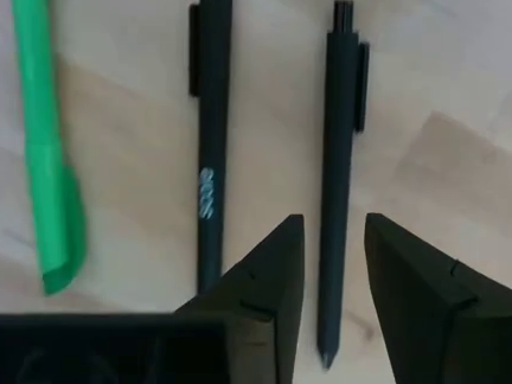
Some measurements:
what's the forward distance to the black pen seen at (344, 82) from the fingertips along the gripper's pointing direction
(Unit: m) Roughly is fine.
0.03 m
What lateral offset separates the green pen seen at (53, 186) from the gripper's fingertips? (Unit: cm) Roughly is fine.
Left 10 cm
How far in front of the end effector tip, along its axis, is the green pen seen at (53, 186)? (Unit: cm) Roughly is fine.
3 cm
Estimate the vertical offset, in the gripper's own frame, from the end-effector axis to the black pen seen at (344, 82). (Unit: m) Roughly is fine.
Up 0.04 m
